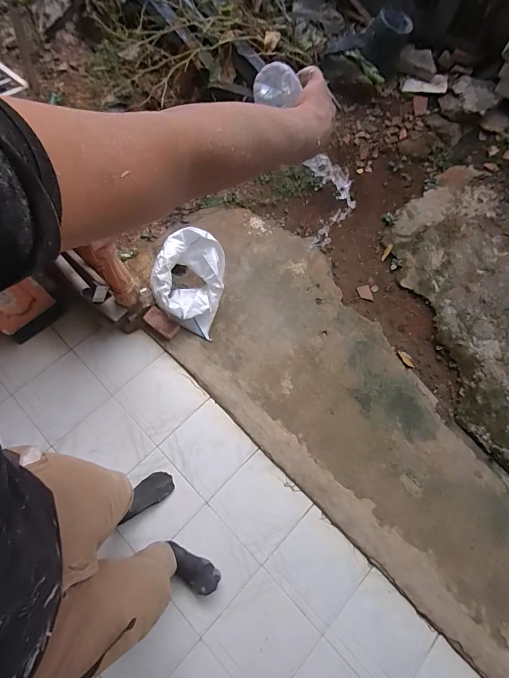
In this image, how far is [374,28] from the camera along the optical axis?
201.4 cm

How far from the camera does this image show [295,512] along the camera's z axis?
139.9 centimetres

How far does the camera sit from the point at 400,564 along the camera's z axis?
132.9 cm

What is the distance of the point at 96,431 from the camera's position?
1.47 meters

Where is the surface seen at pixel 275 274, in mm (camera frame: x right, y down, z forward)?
(110, -335, 1841)

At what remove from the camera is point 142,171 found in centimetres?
26.2

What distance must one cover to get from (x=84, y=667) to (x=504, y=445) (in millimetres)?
1666

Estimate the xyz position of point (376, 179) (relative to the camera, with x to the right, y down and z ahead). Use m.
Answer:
(0.738, -0.969, 2.144)

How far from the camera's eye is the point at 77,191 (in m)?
0.23

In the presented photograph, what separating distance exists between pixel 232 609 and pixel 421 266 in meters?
1.79

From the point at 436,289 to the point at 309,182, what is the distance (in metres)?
0.96

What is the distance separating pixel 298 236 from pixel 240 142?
5.704ft

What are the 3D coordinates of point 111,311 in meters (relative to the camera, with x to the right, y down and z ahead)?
(-0.605, -0.115, 1.491)

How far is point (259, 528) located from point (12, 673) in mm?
1178

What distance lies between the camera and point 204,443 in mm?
1492

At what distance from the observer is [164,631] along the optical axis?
126.7cm

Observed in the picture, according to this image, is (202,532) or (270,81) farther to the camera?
(202,532)

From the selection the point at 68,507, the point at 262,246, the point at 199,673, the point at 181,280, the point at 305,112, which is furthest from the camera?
the point at 262,246

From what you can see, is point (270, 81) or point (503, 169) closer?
point (270, 81)

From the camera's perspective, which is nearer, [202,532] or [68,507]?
[68,507]

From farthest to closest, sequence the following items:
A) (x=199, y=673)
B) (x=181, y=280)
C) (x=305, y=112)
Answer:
(x=181, y=280)
(x=199, y=673)
(x=305, y=112)

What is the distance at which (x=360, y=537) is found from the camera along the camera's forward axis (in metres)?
1.37

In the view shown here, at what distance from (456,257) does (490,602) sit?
1.54 m
